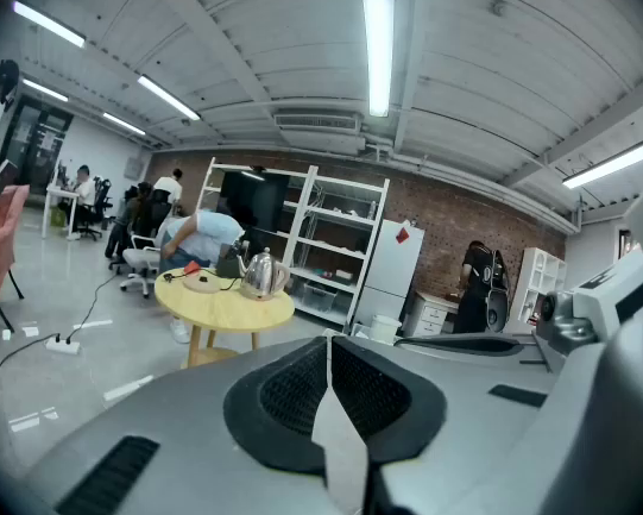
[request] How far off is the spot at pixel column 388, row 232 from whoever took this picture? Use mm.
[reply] 2031 mm, roughly.
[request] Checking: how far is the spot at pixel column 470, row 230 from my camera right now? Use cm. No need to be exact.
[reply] Approximately 230 cm.
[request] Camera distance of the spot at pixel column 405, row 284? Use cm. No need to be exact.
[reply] Close to 198 cm.
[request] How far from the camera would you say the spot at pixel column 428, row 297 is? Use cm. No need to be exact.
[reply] That's 210 cm.
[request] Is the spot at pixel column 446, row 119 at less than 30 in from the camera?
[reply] No.
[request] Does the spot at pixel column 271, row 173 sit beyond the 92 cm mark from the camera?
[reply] Yes.
